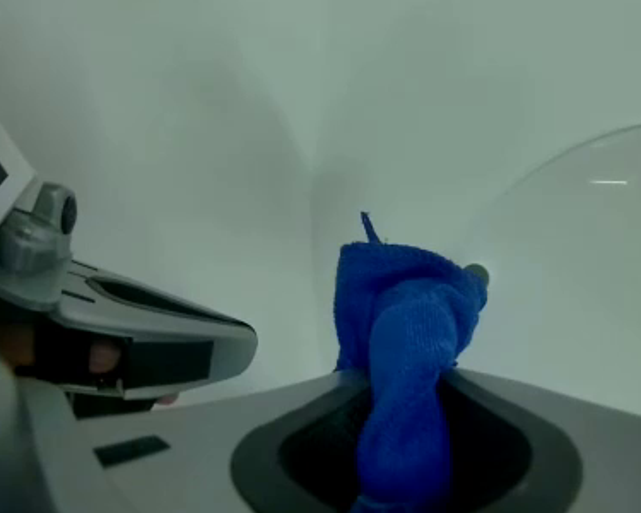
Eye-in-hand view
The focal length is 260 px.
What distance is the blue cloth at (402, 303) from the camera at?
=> About 98 millimeters
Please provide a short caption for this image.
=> Gripper holding a blue cloth
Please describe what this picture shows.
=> A gripper holds a bunched-up blue cloth in front of a smooth, pale surface, with part of a grey and black device visible at the left.
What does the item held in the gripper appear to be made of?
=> It appears to be made of a soft, textured fabric.
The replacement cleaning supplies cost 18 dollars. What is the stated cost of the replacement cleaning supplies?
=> The stated cost is 18 dollars.
